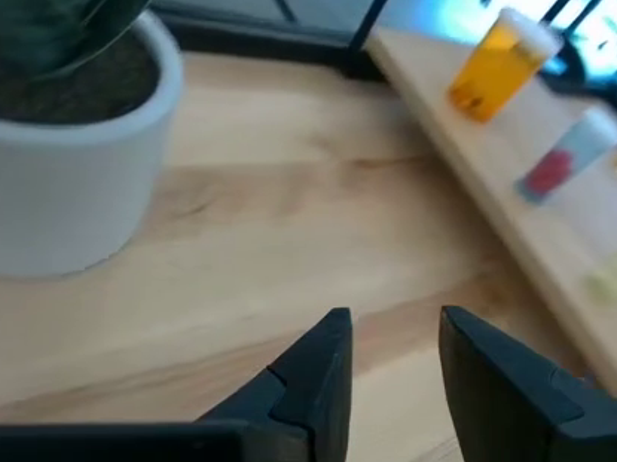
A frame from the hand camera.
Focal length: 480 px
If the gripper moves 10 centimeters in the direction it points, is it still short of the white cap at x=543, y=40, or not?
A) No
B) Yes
B

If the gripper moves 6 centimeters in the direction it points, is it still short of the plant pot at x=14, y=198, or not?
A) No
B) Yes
A

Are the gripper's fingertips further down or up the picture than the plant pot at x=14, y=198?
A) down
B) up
A

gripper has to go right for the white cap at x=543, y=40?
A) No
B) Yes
B

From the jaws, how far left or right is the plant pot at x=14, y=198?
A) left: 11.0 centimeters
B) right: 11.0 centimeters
A

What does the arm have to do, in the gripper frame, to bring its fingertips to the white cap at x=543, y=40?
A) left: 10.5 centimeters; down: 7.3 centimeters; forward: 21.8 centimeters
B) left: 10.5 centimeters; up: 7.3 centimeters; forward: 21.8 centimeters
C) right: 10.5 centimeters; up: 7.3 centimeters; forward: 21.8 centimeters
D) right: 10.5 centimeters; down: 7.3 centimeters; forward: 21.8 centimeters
C

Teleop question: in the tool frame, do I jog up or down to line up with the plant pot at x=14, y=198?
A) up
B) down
A

